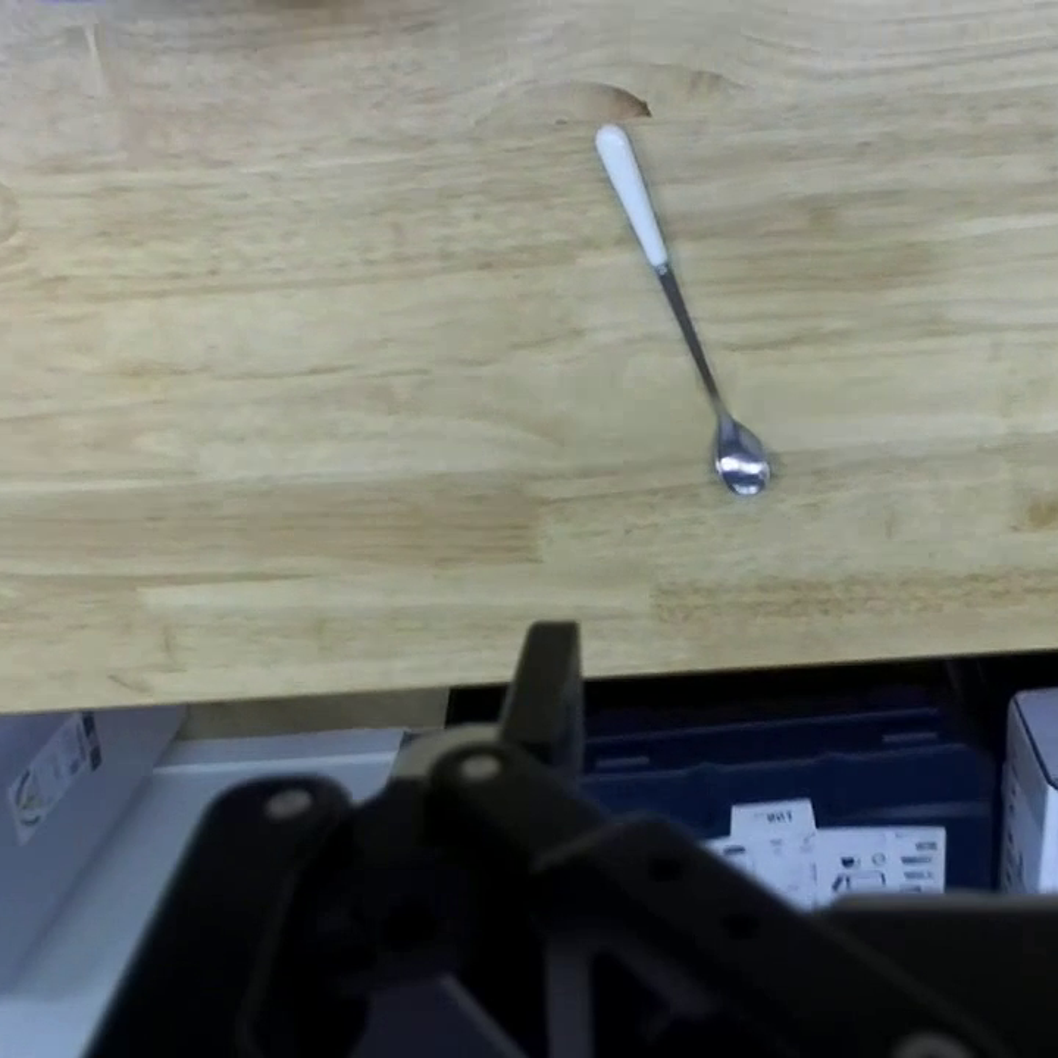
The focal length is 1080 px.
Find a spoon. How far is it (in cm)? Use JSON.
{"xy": [679, 310], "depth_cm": 48.2}
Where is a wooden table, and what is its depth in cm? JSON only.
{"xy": [172, 369], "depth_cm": 49.7}
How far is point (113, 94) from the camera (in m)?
0.45
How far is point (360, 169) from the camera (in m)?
0.46
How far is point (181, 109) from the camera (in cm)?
44.7
